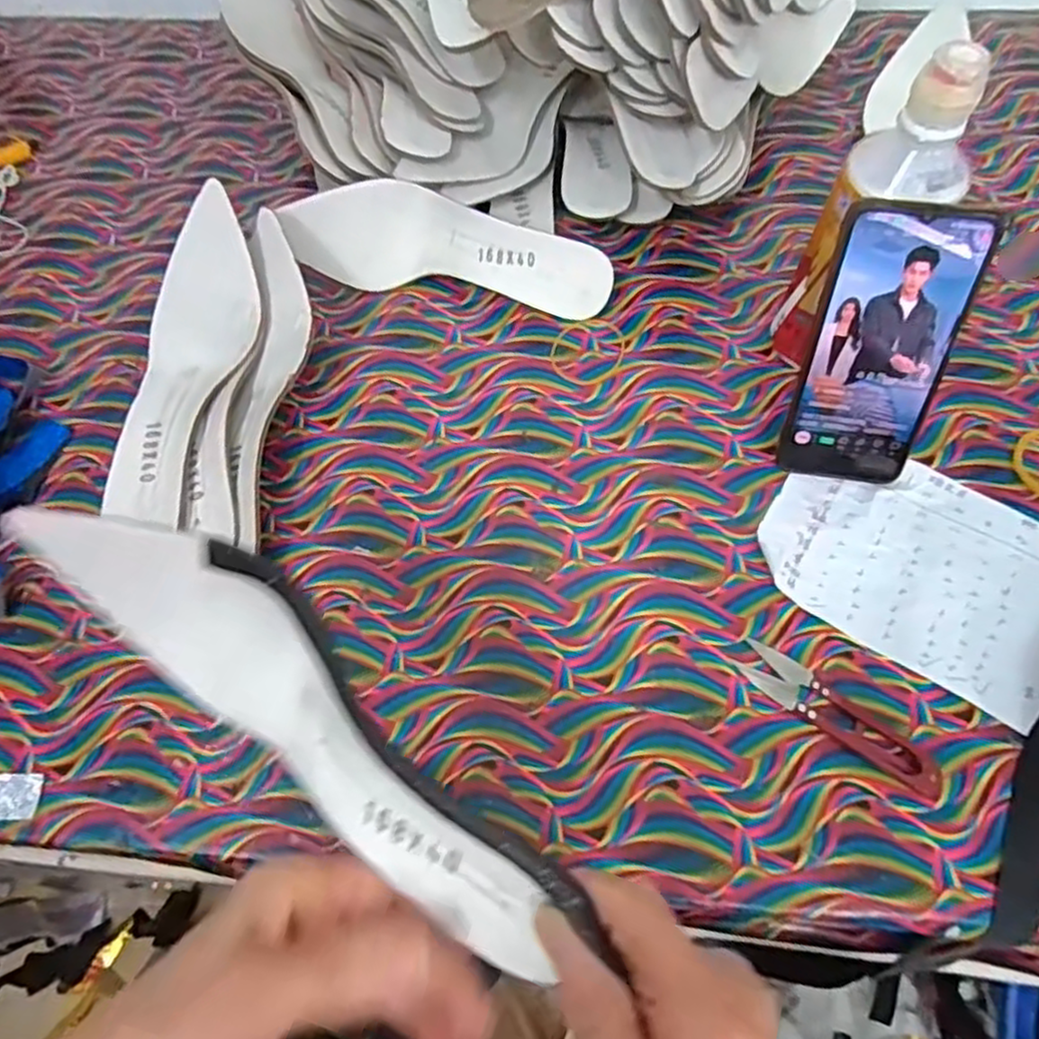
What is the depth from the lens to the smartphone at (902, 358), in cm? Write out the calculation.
Opposite edges: (931, 203), (848, 479)
Actual span parallel to the image plane: about 16.5 cm
Span in the image = sqrt((931 - 848)^2 + (479 - 203)^2) = 288 px
Focal length: about 710 px
Distance = focal length * actual span / span in the image = 710 * 16.5 / 288 = 40.7 cm
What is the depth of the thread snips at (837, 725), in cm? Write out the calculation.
Opposite edges: (735, 662), (936, 795)
Actual span parallel to the image plane: about 13.3 cm
Span in the image = sqrt((936 - 735)^2 + (795 - 662)^2) = 241 px
Distance = focal length * actual span / span in the image = 710 * 13.3 / 241 = 39.2 cm
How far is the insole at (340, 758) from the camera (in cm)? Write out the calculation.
Opposite edges: (131, 522), (626, 978)
Actual span parallel to the image plane: about 26.1 cm
Span in the image = sqrt((626 - 131)^2 + (978 - 522)^2) = 673 px
Distance = focal length * actual span / span in the image = 710 * 26.1 / 673 = 27.5 cm
